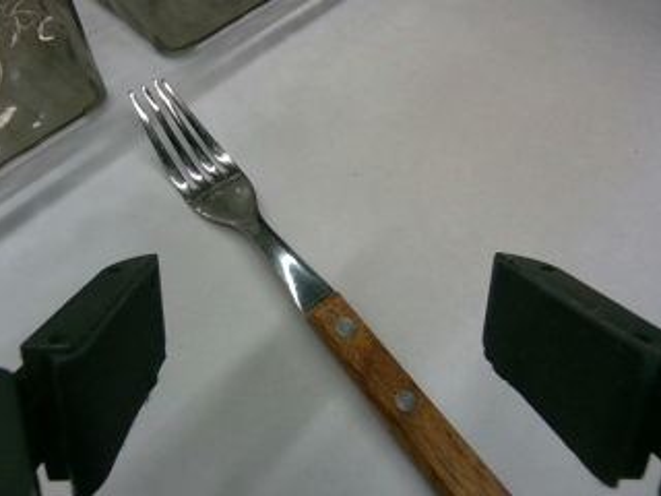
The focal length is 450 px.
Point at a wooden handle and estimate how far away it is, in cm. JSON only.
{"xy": [449, 461], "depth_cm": 12.1}
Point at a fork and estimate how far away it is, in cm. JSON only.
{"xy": [211, 182], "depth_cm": 16.7}
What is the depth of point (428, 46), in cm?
21.3
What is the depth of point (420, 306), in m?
0.153
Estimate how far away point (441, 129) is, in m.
0.189
